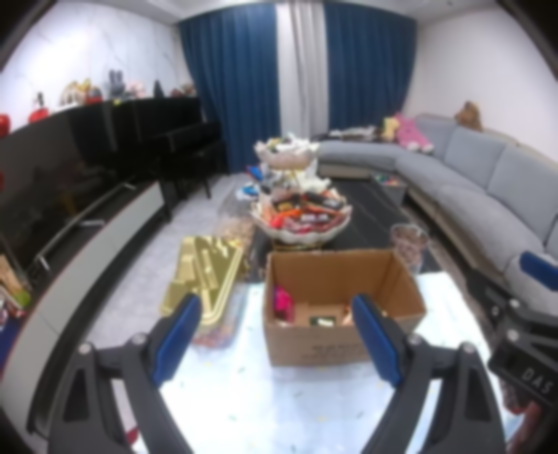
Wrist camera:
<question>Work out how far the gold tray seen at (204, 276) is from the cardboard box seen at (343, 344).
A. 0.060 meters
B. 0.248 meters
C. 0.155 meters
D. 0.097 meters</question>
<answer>B. 0.248 meters</answer>
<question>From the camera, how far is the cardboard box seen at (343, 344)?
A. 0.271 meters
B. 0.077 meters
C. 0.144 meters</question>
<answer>A. 0.271 meters</answer>
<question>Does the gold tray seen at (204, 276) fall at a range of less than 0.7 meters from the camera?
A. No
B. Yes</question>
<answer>B. Yes</answer>
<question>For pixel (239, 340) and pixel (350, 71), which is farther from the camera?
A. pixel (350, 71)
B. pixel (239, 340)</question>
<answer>A. pixel (350, 71)</answer>
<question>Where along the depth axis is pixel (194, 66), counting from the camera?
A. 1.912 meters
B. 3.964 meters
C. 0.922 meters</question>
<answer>A. 1.912 meters</answer>
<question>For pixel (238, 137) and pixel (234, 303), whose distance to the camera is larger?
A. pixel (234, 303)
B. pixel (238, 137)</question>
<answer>B. pixel (238, 137)</answer>
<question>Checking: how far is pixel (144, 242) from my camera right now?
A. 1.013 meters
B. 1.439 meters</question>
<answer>B. 1.439 meters</answer>
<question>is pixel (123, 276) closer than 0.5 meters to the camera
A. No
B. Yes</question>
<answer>A. No</answer>
